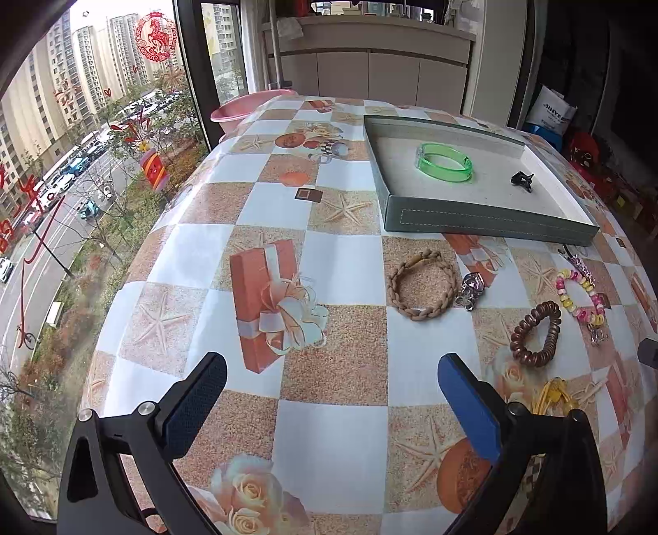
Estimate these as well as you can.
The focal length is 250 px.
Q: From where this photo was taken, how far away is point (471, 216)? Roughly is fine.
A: 19 centimetres.
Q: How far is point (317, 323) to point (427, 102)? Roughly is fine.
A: 159 centimetres.
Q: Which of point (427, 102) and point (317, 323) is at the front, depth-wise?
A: Point (317, 323).
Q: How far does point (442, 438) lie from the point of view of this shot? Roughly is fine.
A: 12 centimetres.
